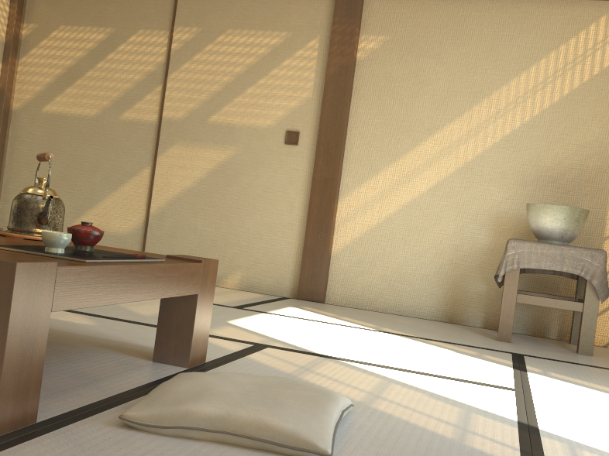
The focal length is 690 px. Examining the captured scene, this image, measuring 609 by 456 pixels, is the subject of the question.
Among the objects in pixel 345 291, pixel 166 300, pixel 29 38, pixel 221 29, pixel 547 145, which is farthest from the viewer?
pixel 29 38

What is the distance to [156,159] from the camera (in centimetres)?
529

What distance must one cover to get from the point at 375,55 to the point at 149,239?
2179 mm

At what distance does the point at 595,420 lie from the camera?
218cm

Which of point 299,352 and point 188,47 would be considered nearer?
point 299,352

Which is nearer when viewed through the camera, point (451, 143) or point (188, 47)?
point (451, 143)

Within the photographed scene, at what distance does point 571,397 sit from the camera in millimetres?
2511

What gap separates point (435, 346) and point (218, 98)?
2697mm

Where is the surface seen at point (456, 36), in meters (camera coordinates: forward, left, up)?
(4.68, -1.04, 1.32)

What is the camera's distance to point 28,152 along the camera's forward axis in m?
5.64

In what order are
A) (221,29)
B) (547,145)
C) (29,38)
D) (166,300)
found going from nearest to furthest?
(166,300), (547,145), (221,29), (29,38)

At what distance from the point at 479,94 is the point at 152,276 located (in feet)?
10.9

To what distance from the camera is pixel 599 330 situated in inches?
171

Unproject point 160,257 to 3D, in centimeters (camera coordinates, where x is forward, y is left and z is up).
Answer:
(223, 46, -9)

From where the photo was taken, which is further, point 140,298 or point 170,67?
point 170,67

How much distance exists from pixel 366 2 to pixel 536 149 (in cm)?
158

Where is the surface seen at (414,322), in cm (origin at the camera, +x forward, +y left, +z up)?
(431, -70, -59)

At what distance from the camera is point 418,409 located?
204cm

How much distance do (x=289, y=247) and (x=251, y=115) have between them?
40.1 inches

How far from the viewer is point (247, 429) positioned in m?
1.49

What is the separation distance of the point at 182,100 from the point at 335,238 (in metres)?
1.60

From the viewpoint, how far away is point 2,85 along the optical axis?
561cm

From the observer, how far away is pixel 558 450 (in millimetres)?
1782
